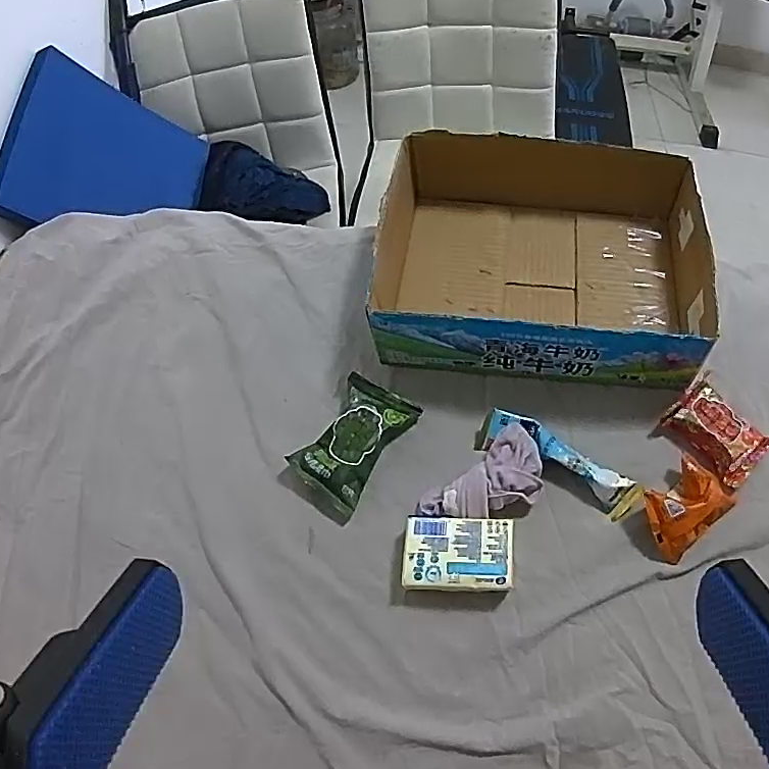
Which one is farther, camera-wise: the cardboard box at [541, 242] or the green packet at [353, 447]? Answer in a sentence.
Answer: Measured from the camera, the farther of the cardboard box at [541, 242] and the green packet at [353, 447] is the cardboard box.
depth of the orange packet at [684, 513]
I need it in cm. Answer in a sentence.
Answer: The z-distance from the camera to the orange packet at [684, 513] is 54.2 centimetres.
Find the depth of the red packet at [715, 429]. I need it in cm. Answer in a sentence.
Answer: Measured from the camera, the red packet at [715, 429] is 60.3 centimetres away.
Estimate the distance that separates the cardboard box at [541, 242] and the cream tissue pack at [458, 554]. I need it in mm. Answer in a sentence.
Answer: In the real scene, the cardboard box at [541, 242] and the cream tissue pack at [458, 554] are separated by 396 millimetres, point to point.
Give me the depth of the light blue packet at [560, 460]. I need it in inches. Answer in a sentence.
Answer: The distance from the camera to the light blue packet at [560, 460] is 23.6 inches.
